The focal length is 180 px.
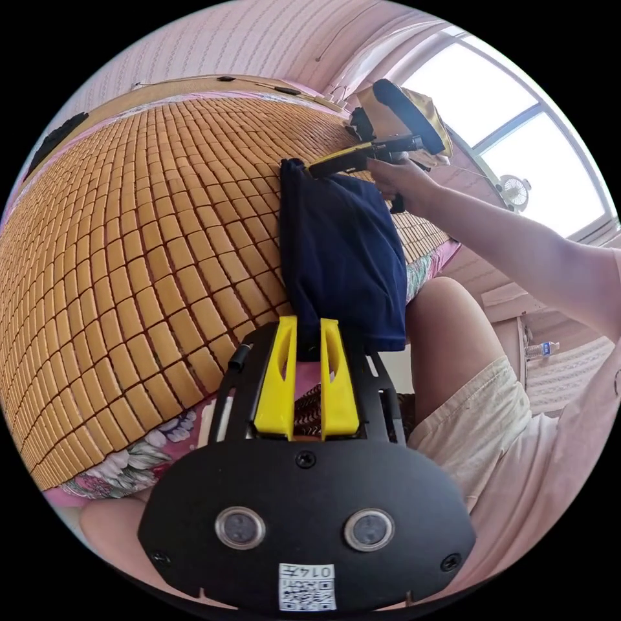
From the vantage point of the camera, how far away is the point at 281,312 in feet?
0.682

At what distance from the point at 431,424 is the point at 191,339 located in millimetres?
356

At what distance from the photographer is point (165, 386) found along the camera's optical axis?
133 millimetres

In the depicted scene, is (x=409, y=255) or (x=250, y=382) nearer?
(x=250, y=382)

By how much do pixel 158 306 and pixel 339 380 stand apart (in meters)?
0.190

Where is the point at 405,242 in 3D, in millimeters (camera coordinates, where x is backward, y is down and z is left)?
(-391, -180, -229)

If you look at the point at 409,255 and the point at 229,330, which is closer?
the point at 229,330

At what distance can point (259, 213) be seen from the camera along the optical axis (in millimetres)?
238

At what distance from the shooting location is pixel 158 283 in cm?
15.3

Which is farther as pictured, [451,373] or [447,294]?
[447,294]

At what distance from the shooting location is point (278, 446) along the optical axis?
4.9 cm

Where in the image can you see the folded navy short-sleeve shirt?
[343, 259]

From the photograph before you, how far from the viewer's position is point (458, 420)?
20.0 cm

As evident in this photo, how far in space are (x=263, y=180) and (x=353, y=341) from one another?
320 mm

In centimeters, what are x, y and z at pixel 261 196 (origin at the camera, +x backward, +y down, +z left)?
(-25.2, -19.5, 8.3)

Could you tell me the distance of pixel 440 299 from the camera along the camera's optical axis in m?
0.357

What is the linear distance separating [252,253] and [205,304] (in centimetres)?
8.7

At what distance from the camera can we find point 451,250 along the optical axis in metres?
0.630
